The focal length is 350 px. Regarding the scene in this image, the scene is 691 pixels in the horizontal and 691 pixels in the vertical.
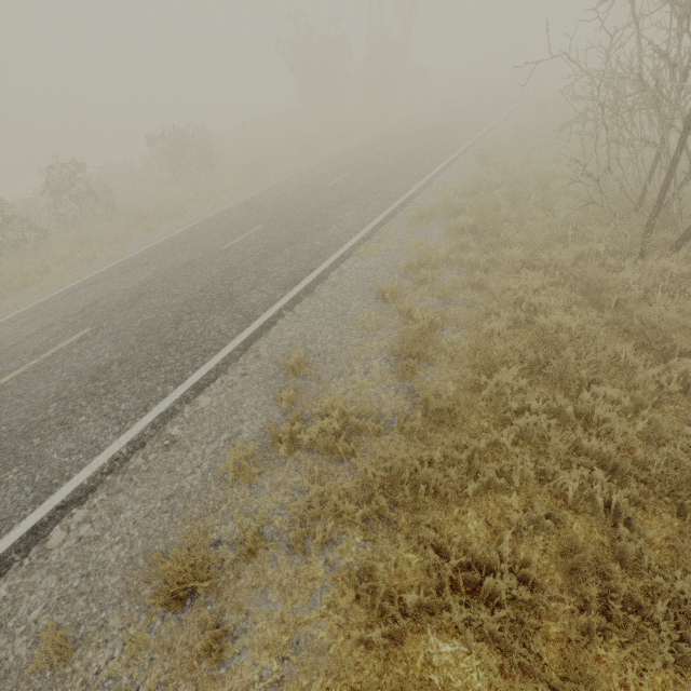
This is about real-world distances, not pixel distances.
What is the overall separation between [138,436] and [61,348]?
3.73m

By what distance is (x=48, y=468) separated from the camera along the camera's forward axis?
189 inches

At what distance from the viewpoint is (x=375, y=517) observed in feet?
12.6

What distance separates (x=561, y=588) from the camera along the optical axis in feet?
10.4

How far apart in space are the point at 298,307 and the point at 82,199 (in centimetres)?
1493

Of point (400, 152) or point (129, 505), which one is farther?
point (400, 152)

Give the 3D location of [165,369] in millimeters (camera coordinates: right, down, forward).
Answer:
(-3181, 430, 6113)

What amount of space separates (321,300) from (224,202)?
1094cm

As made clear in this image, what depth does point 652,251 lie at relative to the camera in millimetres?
6836

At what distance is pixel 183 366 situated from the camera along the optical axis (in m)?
6.13

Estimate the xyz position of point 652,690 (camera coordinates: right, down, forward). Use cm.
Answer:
(218, 244, 245)

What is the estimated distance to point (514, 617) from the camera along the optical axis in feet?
9.15

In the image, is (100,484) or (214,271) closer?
(100,484)

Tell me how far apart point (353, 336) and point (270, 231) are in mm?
5984

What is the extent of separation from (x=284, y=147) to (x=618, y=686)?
85.7ft

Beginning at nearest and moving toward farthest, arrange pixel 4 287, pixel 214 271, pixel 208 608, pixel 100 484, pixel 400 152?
pixel 208 608 → pixel 100 484 → pixel 214 271 → pixel 4 287 → pixel 400 152

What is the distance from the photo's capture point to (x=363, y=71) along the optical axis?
29438 mm

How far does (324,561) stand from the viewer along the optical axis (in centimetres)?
353

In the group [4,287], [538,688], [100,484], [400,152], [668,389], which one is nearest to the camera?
[538,688]

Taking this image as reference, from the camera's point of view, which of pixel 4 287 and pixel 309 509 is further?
pixel 4 287

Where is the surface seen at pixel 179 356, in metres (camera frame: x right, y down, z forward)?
(-3.04, 0.21, 6.35)
